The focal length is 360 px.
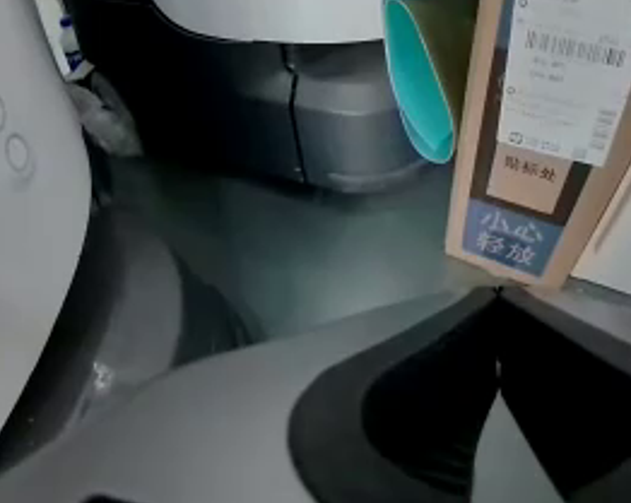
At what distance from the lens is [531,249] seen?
0.373m

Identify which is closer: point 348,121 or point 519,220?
point 519,220

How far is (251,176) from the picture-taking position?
0.594m

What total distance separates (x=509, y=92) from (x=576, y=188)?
4.62 inches

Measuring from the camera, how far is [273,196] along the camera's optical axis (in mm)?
576

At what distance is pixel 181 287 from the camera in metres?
0.318

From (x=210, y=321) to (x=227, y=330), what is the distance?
0.105 feet

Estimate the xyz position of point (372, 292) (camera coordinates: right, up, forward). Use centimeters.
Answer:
(6.8, -5.2, 48.7)

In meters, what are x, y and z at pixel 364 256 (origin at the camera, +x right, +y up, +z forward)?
(0.063, -0.007, 0.508)

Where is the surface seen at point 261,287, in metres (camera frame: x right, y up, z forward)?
(-0.069, -0.046, 0.526)

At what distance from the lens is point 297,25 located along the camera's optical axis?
0.351m

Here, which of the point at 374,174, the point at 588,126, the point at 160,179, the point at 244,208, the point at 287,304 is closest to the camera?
the point at 588,126

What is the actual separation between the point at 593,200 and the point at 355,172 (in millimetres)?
284

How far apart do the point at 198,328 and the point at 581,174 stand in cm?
34.1

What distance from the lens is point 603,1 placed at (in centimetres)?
14.0

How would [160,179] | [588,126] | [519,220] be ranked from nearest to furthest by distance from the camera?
1. [588,126]
2. [519,220]
3. [160,179]

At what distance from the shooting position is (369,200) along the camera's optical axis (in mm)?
530

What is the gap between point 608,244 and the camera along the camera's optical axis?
0.321 m

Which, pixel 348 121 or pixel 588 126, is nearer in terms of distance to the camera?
pixel 588 126

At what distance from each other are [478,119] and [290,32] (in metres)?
0.223

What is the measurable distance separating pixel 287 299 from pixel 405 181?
0.696 feet

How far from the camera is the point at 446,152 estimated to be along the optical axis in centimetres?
32.6

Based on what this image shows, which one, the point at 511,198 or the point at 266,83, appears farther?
the point at 266,83
